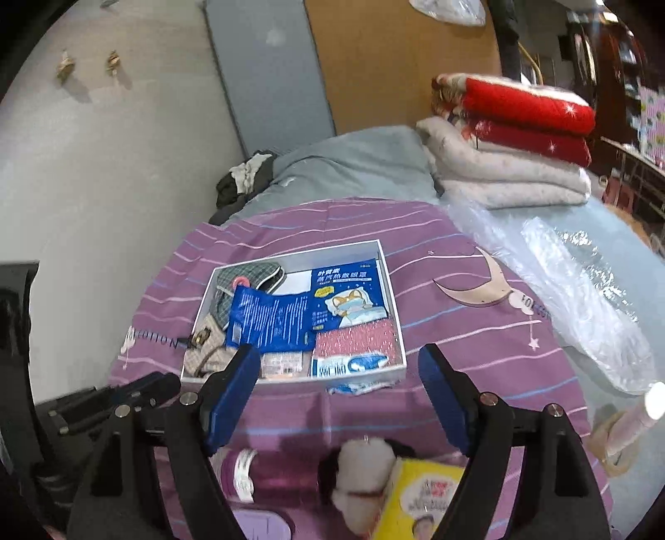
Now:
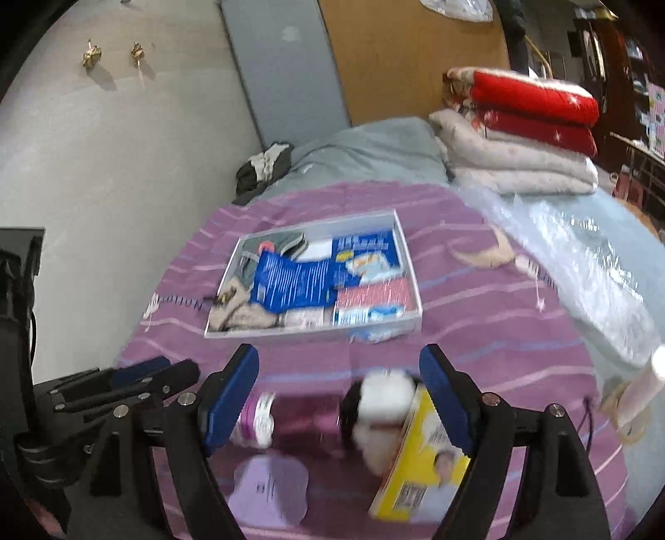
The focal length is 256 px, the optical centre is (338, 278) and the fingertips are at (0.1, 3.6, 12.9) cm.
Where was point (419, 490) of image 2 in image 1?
out of view
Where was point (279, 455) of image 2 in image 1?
[261, 510]
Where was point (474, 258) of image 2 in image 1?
[465, 294]
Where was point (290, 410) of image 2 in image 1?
[269, 468]
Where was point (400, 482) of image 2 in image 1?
out of view
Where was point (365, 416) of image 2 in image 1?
[344, 484]
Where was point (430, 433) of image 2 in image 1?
[410, 501]
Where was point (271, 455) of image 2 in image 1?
[253, 509]
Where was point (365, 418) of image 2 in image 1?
[343, 485]
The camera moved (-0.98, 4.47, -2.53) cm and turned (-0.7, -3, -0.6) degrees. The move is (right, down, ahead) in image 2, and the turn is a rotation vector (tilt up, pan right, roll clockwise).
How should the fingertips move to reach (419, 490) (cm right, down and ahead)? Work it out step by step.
Same point in image 1: out of view, so can't triangulate
Estimated depth ≈ 11.7 cm
Right of the camera ≈ 5.3 cm
Down from the camera ≈ 13.8 cm
Offset = (right, down, depth) - fingertips = (5.3, 13.8, 11.7) - (0.1, 3.6, 12.9) = (5.2, 10.2, -1.2) cm
If I closed now, would that point be between the fingertips? no
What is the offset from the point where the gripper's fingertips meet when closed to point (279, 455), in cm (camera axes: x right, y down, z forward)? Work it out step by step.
Same point in image 1: (261, 510)
Lens distortion: too large to triangulate
Estimated depth ≈ 17.2 cm
Right of the camera ≈ -5.0 cm
Down from the camera ≈ 14.8 cm
Offset = (right, down, depth) - fingertips = (-5.0, 14.8, 17.2) - (0.1, 3.6, 12.9) = (-5.1, 11.2, 4.3) cm
If I closed now, would that point be between the fingertips? no
